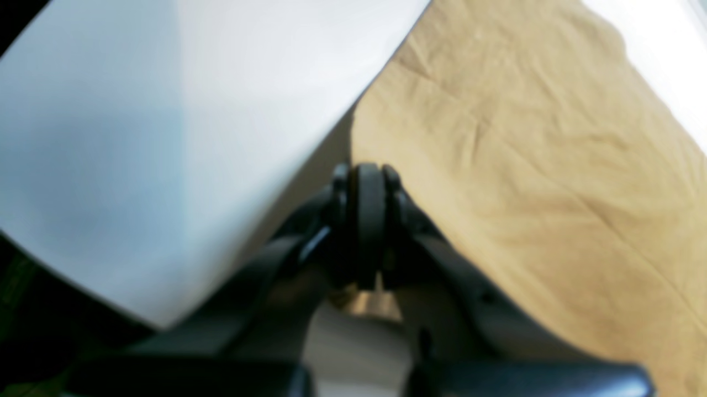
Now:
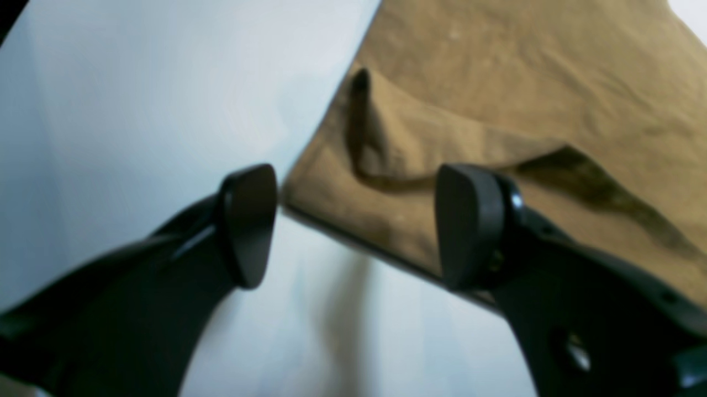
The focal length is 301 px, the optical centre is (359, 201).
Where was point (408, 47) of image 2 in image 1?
[446, 36]
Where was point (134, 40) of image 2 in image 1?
out of view
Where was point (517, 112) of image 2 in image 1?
[511, 100]
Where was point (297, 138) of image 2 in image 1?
[362, 77]
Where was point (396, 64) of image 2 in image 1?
[437, 45]
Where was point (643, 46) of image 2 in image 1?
[593, 80]
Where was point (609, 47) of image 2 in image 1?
[573, 75]
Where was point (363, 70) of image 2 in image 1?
[416, 42]
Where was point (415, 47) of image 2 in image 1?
[451, 37]
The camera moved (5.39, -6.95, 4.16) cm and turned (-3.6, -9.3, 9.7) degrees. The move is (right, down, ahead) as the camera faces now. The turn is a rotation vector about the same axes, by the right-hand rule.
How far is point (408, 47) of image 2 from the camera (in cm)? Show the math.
Same point in image 1: (446, 36)
Lens distortion: small
Corrected for the turn = (446, 36) rotated by (3.6, 9.3, -9.7) degrees = (472, -18)
Disparity in y = -18 − 47 = -65 px
Pixels from centre = -18 − 201 = -219 px
Depth = (focal length × move down − pixels from centre × move ahead) / disparity = (301 × (-6.95) − (-219) × 4.16) / (-65) = (-2091.95 − (-911.04)) / (-65) = -1180.91 / (-65) = 18.2 cm
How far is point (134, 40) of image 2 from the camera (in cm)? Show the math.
Same point in image 1: out of view, so can't triangulate
Estimated depth ≈ 16.0 cm
